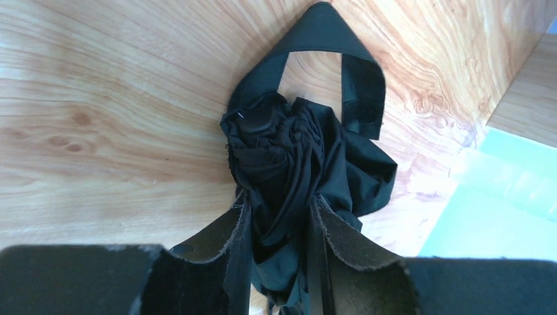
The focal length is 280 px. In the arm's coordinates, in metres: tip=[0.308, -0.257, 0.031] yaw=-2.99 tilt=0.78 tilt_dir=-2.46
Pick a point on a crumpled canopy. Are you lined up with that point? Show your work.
Crumpled canopy: pixel (289, 151)
Going straight down, the gripper lands at: (250, 170)
Gap right in the picture ≈ -0.001 m
Gap up in the picture ≈ 0.028 m
Picture right, in the arm's axes = (cos(yaw), sin(yaw)) = (cos(-2.99), sin(-2.99)) = (-0.989, -0.151)
Picture up, in the arm's axes = (-sin(yaw), cos(yaw)) = (0.151, -0.989)
Move = gap right * picture right + gap up * picture up = -0.001 * (-0.989, -0.151) + 0.028 * (0.151, -0.989) = (0.005, -0.028) m
Goal = tip + move = (0.308, -0.257) + (0.005, -0.028) = (0.313, -0.285) m
Distance to move = sqrt(0.005^2 + (-0.028)^2) = 0.028 m
Lined up (within 0.02 m)? 0.028 >= 0.02, so no
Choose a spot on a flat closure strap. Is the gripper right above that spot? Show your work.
Flat closure strap: pixel (358, 79)
Going straight down, the gripper lands at: (250, 170)
Gap right in the picture ≈ 0.083 m
Gap up in the picture ≈ 0.043 m
Picture right, in the arm's axes = (cos(yaw), sin(yaw)) = (cos(-2.99), sin(-2.99)) = (-0.989, -0.151)
Picture up, in the arm's axes = (-sin(yaw), cos(yaw)) = (0.151, -0.989)
Move = gap right * picture right + gap up * picture up = 0.083 * (-0.989, -0.151) + 0.043 * (0.151, -0.989) = (-0.076, -0.055) m
Goal = tip + move = (0.308, -0.257) + (-0.076, -0.055) = (0.232, -0.312) m
Distance to move = sqrt((-0.076)^2 + (-0.055)^2) = 0.094 m
Lined up (within 0.02 m)? 0.094 >= 0.02, so no
